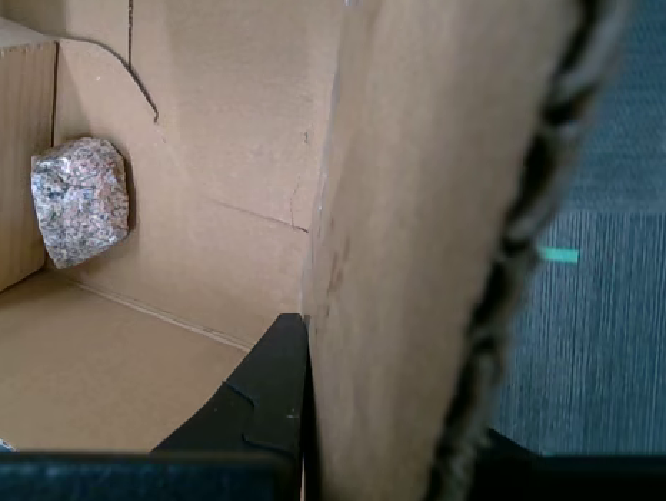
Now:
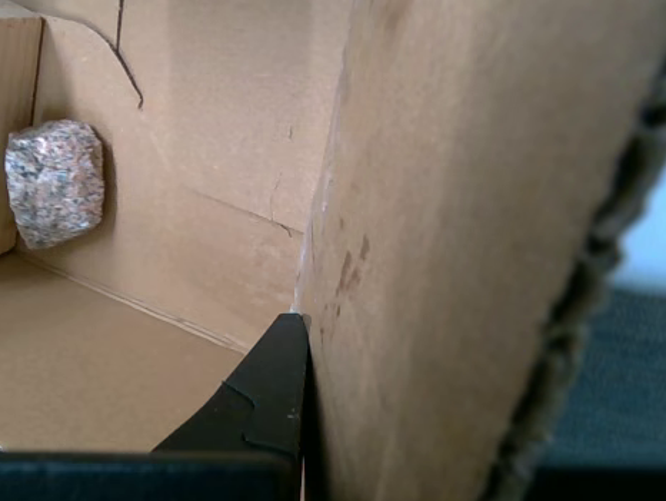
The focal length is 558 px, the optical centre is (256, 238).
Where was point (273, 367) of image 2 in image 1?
on the gripper
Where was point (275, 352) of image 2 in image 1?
on the gripper
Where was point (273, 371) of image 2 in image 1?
on the gripper
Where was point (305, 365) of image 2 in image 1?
on the gripper
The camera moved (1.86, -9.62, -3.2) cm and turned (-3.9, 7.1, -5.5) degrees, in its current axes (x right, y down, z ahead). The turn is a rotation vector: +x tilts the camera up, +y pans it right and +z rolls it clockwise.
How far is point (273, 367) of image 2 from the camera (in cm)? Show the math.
Same point in image 1: it moves with the camera, so can't triangulate
Depth ≈ 8.0 cm
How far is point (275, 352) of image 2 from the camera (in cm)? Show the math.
Same point in image 1: it moves with the camera, so can't triangulate
Depth ≈ 8.6 cm
